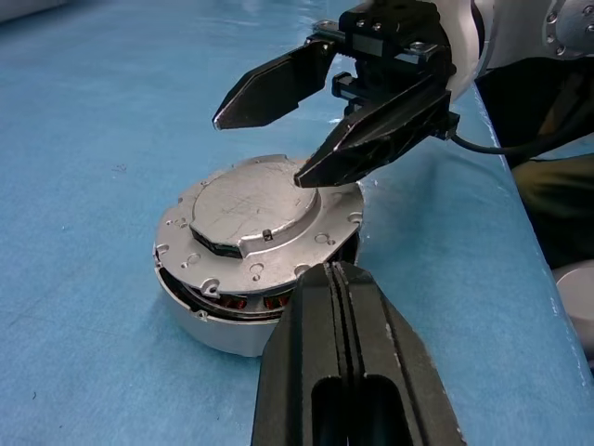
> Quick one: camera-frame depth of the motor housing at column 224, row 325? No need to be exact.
0.13 metres
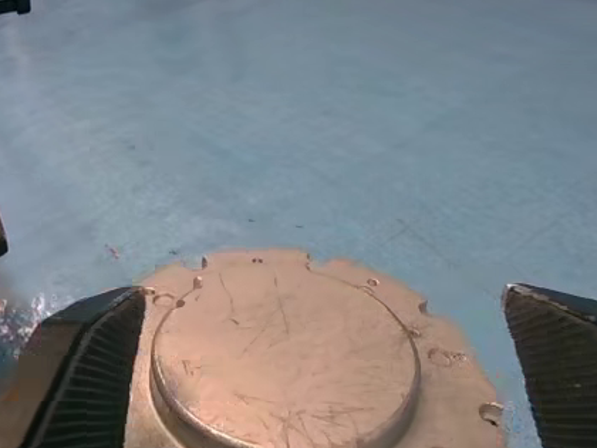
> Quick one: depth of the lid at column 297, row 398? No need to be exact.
0.10 metres
